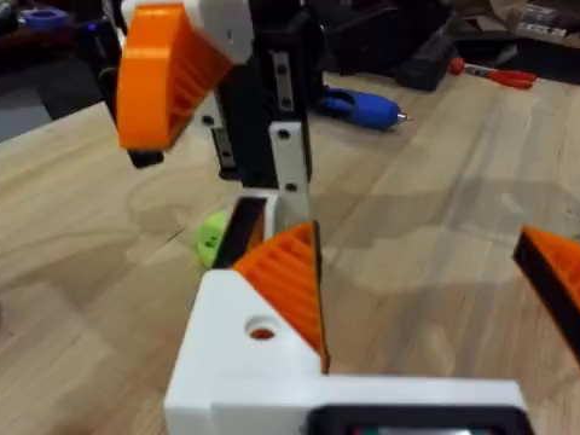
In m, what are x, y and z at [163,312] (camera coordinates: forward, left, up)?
(0.370, 0.104, -0.078)

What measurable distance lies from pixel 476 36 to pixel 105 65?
1379 millimetres

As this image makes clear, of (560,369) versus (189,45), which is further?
(560,369)

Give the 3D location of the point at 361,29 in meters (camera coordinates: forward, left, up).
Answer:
(0.290, -0.048, 0.124)

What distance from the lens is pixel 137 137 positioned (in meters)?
0.171

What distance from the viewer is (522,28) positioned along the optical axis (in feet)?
5.002

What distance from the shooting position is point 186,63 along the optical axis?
0.591ft

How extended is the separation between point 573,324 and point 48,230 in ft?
1.514

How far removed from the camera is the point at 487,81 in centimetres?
82.5

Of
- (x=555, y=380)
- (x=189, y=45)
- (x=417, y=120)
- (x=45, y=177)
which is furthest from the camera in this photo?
(x=417, y=120)

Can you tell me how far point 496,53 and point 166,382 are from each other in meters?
1.541

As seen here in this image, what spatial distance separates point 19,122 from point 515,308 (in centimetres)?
147.4

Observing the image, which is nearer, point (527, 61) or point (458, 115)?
point (458, 115)

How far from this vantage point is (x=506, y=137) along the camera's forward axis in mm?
641

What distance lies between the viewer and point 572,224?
0.475m

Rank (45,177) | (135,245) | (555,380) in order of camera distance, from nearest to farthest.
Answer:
(555,380), (135,245), (45,177)

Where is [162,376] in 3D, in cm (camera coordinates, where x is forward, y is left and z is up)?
(32.2, 9.1, -11.5)

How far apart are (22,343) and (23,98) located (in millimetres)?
1442

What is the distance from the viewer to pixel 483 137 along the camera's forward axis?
63.9cm

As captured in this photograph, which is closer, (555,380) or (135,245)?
(555,380)

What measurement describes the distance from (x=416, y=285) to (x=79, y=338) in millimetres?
283

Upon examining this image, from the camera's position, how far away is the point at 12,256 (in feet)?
1.383

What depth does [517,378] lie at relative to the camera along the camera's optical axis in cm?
32.0
